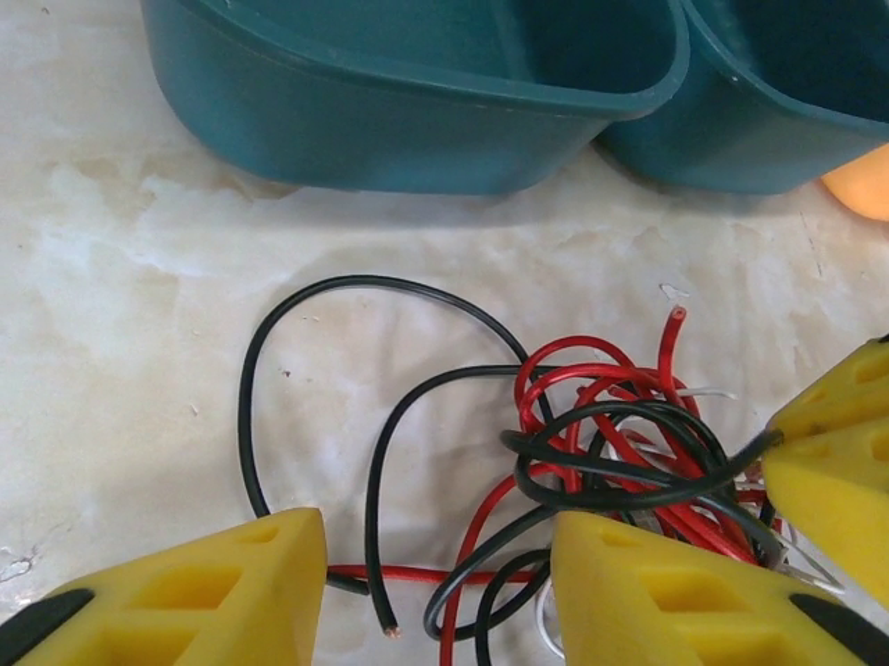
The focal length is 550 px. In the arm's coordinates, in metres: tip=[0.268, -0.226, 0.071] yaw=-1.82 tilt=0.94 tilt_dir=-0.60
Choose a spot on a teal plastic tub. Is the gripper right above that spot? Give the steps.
Teal plastic tub: pixel (399, 96)
Spot straight below the gripper: (343, 548)
Gap right in the image ≈ -0.012 m (measured parallel to the ground, though from here the point appears right of the landing spot)
Gap up in the image ≈ 0.095 m
Image right, in the arm's axes = (cos(yaw), sin(yaw)) = (cos(-1.82), sin(-1.82)) = (-0.247, -0.969)
Image up, in the arm's axes = (-sin(yaw), cos(yaw)) = (0.969, -0.247)
Move = gap right × image right + gap up × image up = -0.012 × (-0.247, -0.969) + 0.095 × (0.969, -0.247) = (0.095, -0.012) m
New position = tip + move = (0.268, -0.226) + (0.095, -0.012) = (0.363, -0.238) m
Distance to move = √(0.095² + (-0.012)²) = 0.096 m
Lined up (within 0.02 m)? 0.096 ≥ 0.02, so no
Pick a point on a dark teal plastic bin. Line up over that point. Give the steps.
Dark teal plastic bin: pixel (782, 100)
Spot straight below the gripper: (343, 548)
Gap right in the image ≈ 0.121 m
Gap up in the image ≈ 0.142 m
Image right, in the arm's axes = (cos(yaw), sin(yaw)) = (cos(-1.82), sin(-1.82)) = (-0.247, -0.969)
Image up, in the arm's axes = (-sin(yaw), cos(yaw)) = (0.969, -0.247)
Move = gap right × image right + gap up × image up = 0.121 × (-0.247, -0.969) + 0.142 × (0.969, -0.247) = (0.108, -0.152) m
New position = tip + move = (0.268, -0.226) + (0.108, -0.152) = (0.376, -0.378) m
Distance to move = √(0.108² + (-0.152)²) = 0.186 m
Lined up before the move (within 0.02 m)? 0.186 ≥ 0.02, so no
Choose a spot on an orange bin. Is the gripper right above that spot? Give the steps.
Orange bin: pixel (859, 183)
Spot straight below the gripper: (343, 548)
Gap right in the image ≈ 0.263 m
Gap up in the image ≈ 0.189 m
Image right, in the arm's axes = (cos(yaw), sin(yaw)) = (cos(-1.82), sin(-1.82)) = (-0.247, -0.969)
Image up, in the arm's axes = (-sin(yaw), cos(yaw)) = (0.969, -0.247)
Move = gap right × image right + gap up × image up = 0.263 × (-0.247, -0.969) + 0.189 × (0.969, -0.247) = (0.118, -0.302) m
New position = tip + move = (0.268, -0.226) + (0.118, -0.302) = (0.386, -0.528) m
Distance to move = √(0.118² + (-0.302)²) = 0.324 m
Lined up (within 0.02 m)? 0.324 ≥ 0.02, so no
